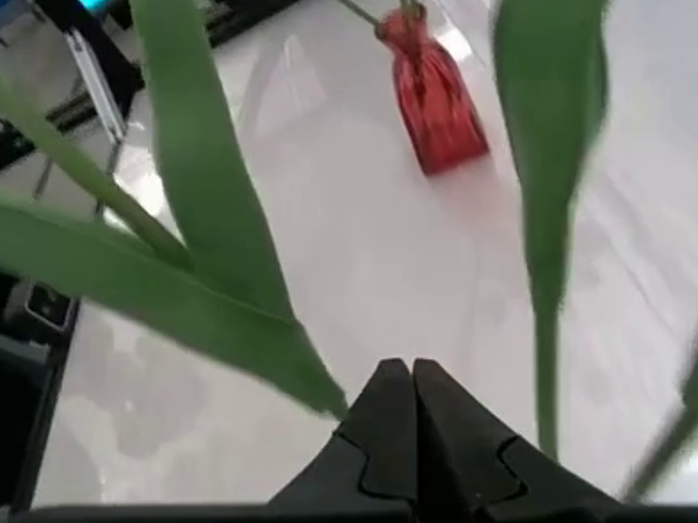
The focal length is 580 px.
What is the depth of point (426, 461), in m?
0.083
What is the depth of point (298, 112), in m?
0.589
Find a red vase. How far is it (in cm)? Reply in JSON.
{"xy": [437, 105], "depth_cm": 40.3}
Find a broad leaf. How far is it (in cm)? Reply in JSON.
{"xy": [52, 248], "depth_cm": 9.3}
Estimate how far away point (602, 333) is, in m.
0.309
